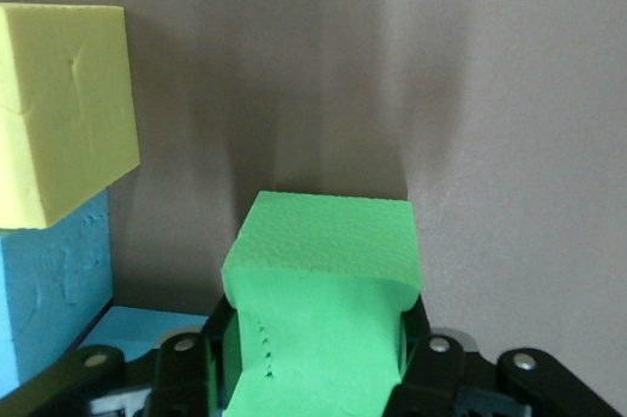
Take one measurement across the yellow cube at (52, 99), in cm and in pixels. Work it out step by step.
True size ~ 6.3 cm
Edges: (52, 5), (52, 223)
Size in pixels = 223 - 5 = 218 px
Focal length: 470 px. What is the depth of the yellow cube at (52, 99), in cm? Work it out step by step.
Distance from the camera = focal length * true size / size in pixels = 470 * 6.3 / 218 = 13.6 cm
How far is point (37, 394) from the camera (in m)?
0.096
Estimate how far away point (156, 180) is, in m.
0.189
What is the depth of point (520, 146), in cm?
18.1
